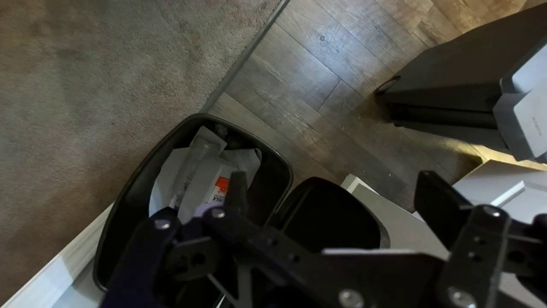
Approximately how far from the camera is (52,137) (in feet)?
3.444

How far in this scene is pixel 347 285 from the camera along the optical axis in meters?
0.073

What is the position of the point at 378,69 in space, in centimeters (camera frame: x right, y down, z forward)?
(40.0, -33.0, 122.2)

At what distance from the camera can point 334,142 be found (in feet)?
4.087

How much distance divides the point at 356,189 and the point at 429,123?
1.164ft

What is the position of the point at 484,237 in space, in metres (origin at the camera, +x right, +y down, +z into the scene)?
(0.064, 0.025, 0.095)

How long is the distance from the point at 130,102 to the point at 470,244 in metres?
1.153

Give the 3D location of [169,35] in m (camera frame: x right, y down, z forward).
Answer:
(-0.363, -0.406, 1.073)

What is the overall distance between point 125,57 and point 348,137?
0.859 meters

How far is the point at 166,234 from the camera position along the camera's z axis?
0.101 metres

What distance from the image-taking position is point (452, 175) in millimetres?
1376

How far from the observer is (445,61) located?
96.0cm

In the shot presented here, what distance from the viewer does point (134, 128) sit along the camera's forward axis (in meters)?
1.096

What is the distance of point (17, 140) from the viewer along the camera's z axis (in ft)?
3.386

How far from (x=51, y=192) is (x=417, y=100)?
1.245 m

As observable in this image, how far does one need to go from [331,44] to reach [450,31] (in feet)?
1.610

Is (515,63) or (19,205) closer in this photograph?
(515,63)

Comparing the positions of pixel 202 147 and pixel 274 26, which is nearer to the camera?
pixel 202 147

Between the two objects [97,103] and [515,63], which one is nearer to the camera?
[515,63]

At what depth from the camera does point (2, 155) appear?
1.029 meters

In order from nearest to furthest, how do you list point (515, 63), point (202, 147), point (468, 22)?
point (515, 63), point (202, 147), point (468, 22)

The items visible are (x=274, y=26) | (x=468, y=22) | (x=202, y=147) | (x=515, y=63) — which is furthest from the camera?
(x=468, y=22)

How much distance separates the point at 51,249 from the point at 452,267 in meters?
1.352
